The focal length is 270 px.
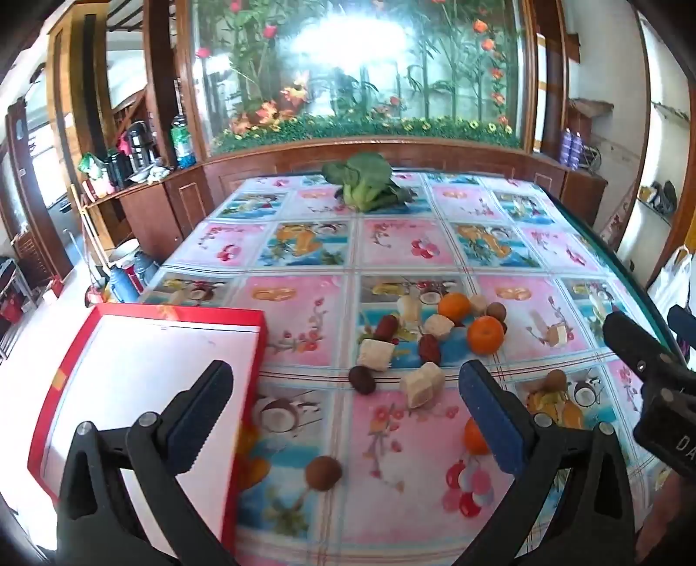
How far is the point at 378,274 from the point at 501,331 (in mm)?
163

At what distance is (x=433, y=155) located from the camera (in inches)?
45.83

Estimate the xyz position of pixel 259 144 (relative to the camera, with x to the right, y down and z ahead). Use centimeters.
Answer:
(-44.2, -73.7, 120.0)

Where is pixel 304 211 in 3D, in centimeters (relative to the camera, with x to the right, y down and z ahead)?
(-7.5, -14.0, 48.2)

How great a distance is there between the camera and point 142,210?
1.203 metres

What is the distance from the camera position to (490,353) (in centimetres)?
21.7

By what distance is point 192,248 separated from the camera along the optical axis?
1.298 feet

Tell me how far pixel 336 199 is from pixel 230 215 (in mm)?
216

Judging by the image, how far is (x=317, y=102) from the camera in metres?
1.095

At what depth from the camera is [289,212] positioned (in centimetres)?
48.2

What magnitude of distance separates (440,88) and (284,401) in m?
1.482

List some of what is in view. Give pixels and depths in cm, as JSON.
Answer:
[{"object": "brown fruit", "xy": [323, 473], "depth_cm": 14.5}, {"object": "red box", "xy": [147, 392], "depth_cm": 19.5}]

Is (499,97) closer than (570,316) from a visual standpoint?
No

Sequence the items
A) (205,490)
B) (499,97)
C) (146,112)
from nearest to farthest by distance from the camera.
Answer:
(205,490), (499,97), (146,112)

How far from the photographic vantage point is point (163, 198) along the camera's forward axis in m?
1.160

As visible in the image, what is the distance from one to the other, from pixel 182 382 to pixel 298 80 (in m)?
1.359

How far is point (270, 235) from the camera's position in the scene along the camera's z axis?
42.0 centimetres

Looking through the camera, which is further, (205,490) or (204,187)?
(204,187)
